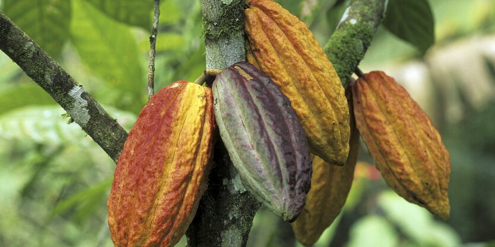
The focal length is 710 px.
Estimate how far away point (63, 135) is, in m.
1.02
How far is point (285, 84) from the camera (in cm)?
72.7
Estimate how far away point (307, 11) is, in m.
0.95
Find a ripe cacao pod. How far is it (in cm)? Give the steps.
Pixel: (262, 138)
Edges: (232, 66), (296, 217)
Size in pixels = sqrt((296 - 232)**2 + (217 - 66)**2) = 164 px
True size ~ 15.5 cm
Distance = focal length * true size / size in pixels = 710 * 15.5 / 164 = 67.1 cm
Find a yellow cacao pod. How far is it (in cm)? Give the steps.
Pixel: (402, 142)
Edges: (364, 74), (446, 219)
Size in pixels = sqrt((446 - 364)**2 + (219 - 74)**2) = 167 px
True size ~ 19.2 cm
Distance = focal length * true size / size in pixels = 710 * 19.2 / 167 = 81.6 cm
